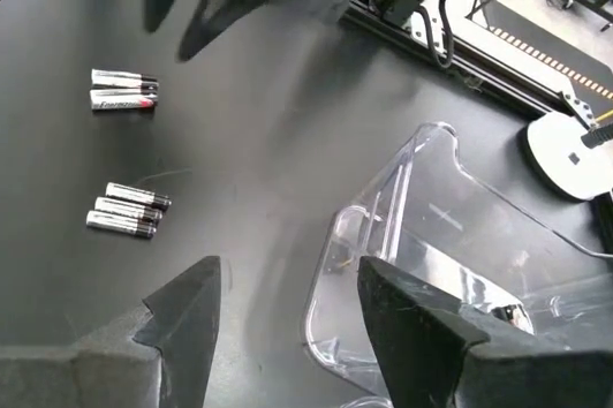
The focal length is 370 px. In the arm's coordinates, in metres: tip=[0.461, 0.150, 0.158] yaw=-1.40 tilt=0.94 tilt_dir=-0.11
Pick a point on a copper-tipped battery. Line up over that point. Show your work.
Copper-tipped battery: pixel (121, 208)
Going straight down, the gripper lands at: (181, 355)
Gap right in the image ≈ -0.053 m
Gap up in the image ≈ 0.090 m
Image right, in the arm's axes = (cos(yaw), sin(yaw)) = (cos(-1.40), sin(-1.40)) = (0.170, -0.985)
Image up, in the arm's axes = (-sin(yaw), cos(yaw)) = (0.985, 0.170)
Move = gap right × image right + gap up × image up = -0.053 × (0.170, -0.985) + 0.090 × (0.985, 0.170) = (0.080, 0.068) m
New position = tip + move = (0.461, 0.150) + (0.080, 0.068) = (0.541, 0.218) m
Distance to move = √(0.080² + 0.068²) = 0.105 m
Lined up to begin with (within 0.02 m)? 0.105 ≥ 0.02, so no
